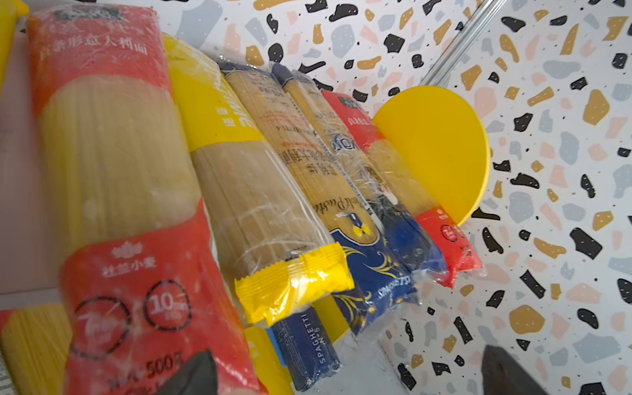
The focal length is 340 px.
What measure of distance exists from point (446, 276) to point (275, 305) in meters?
0.209

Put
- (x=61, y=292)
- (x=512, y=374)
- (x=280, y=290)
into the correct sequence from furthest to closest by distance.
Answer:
(x=280, y=290), (x=61, y=292), (x=512, y=374)

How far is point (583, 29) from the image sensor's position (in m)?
0.599

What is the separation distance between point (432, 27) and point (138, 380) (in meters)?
0.743

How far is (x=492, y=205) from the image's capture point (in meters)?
0.721

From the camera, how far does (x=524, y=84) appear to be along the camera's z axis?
0.671m

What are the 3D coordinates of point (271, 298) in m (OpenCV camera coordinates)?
(-0.023, 0.053, 0.201)

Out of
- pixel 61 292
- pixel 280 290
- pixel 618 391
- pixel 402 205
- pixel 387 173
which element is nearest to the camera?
pixel 61 292

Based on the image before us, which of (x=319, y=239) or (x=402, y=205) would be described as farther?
(x=402, y=205)

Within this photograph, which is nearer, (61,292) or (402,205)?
(61,292)

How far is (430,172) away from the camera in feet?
1.450

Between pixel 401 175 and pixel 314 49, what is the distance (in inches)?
12.24

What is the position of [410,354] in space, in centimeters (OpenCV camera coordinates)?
(24.1, 36.5, 86.2)

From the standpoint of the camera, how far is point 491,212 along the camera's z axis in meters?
0.723

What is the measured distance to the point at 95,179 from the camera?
0.591ft

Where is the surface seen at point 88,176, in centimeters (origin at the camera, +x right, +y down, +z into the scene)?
(-10.9, -1.0, 18.1)

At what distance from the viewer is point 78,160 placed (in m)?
0.186

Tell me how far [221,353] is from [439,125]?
0.376 m

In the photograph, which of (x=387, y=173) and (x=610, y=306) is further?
(x=610, y=306)

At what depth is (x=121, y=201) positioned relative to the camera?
0.579 ft

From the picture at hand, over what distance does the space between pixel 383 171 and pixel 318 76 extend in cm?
31.5

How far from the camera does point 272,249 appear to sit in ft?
0.701

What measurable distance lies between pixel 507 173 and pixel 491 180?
0.036 metres
